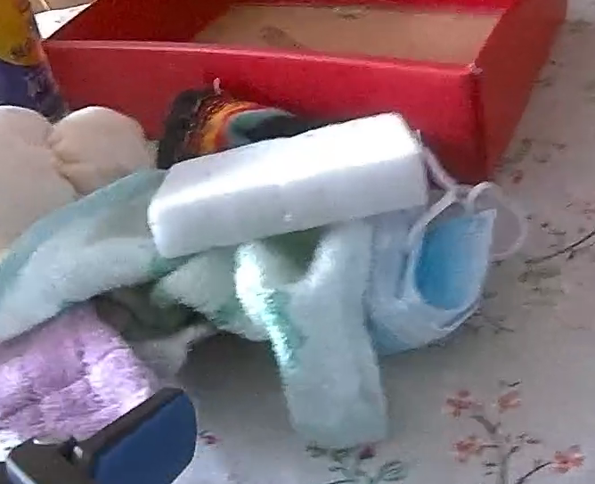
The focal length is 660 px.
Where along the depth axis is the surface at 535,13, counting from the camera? 12.6 in
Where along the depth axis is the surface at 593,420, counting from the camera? 8.4 in
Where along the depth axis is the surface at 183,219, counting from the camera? 9.0 in
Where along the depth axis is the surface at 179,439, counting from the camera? 4.7 in
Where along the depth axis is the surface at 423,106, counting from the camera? 10.7 in
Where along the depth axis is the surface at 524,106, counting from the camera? 13.2 in
